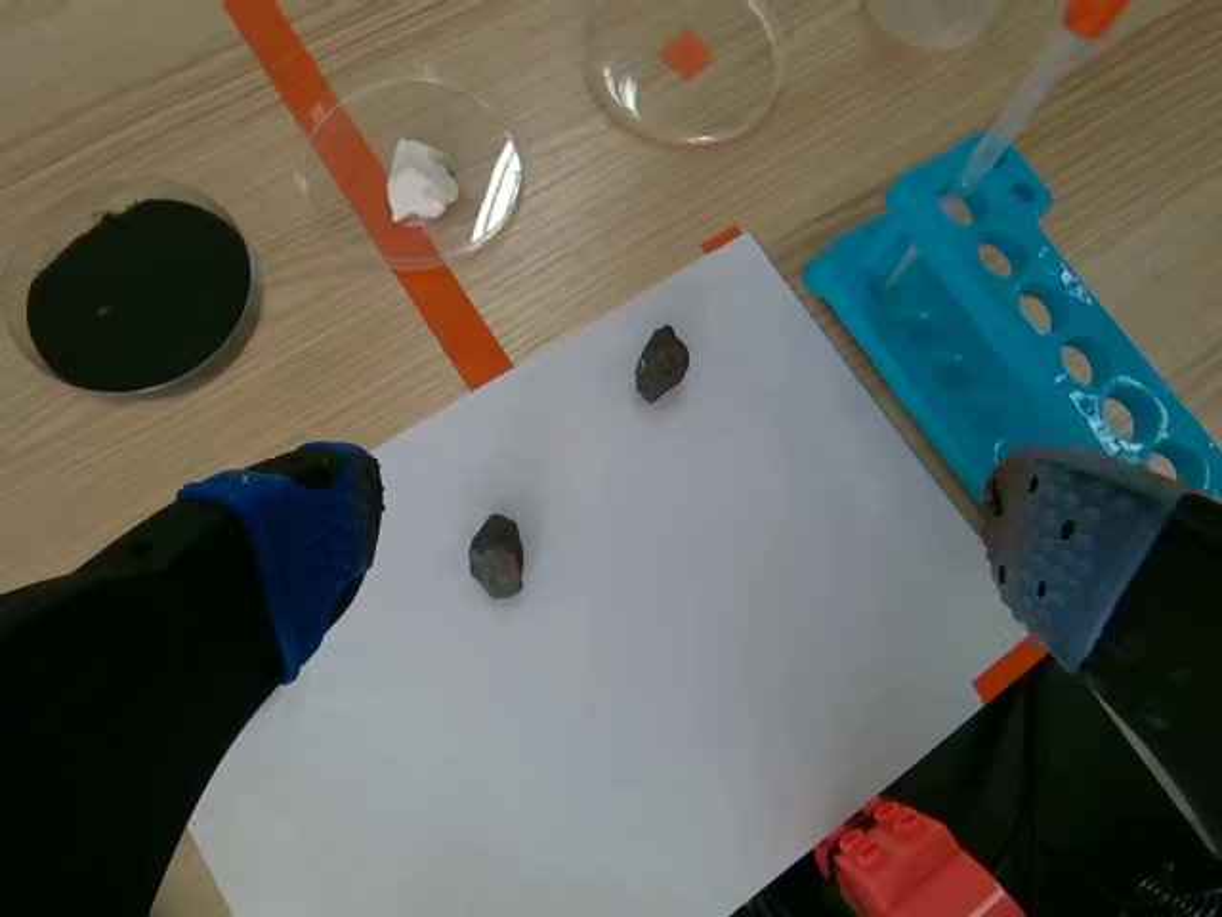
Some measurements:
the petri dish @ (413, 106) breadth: 0.090 meters
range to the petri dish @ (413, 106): 0.320 meters
